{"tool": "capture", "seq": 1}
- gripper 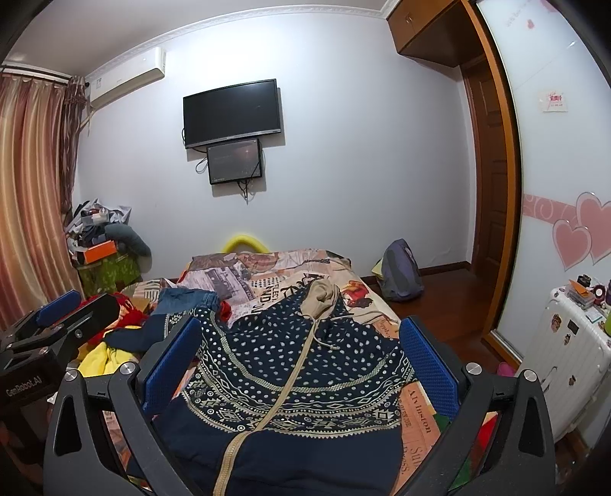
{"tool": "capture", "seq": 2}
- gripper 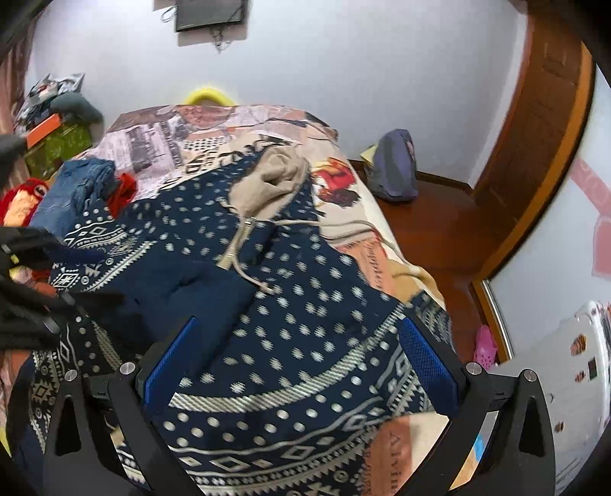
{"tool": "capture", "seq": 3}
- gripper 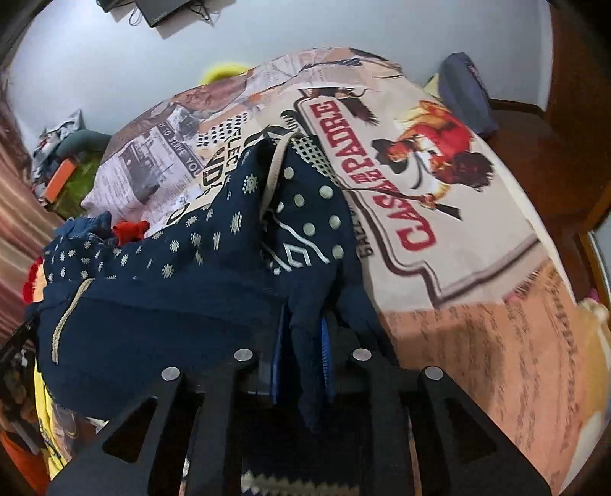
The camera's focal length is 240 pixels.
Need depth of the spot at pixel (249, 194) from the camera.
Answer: 14.7 centimeters
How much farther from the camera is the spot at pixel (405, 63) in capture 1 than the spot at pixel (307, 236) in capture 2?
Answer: 104.0 centimeters
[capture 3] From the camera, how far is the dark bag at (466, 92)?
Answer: 69.6 centimeters
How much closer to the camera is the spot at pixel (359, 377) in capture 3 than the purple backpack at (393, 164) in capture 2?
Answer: 118.3 centimeters
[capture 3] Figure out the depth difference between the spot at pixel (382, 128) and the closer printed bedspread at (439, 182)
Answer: 4.6 centimeters
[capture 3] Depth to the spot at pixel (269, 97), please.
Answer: 34.6 centimeters
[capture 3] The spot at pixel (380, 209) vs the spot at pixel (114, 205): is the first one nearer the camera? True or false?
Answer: True
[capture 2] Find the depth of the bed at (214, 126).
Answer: 59.1 centimeters
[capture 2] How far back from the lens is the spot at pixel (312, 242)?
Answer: 30.2 centimeters
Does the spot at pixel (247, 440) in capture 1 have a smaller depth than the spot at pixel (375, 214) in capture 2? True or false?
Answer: True
